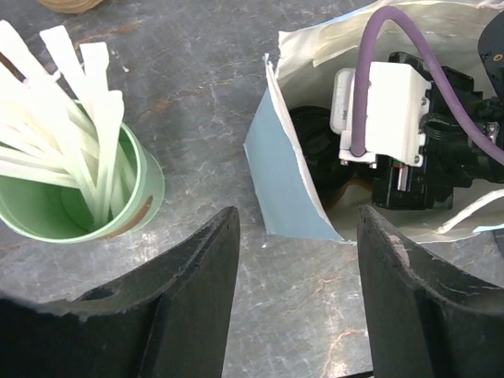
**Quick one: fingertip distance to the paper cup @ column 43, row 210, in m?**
Roughly 0.293 m.

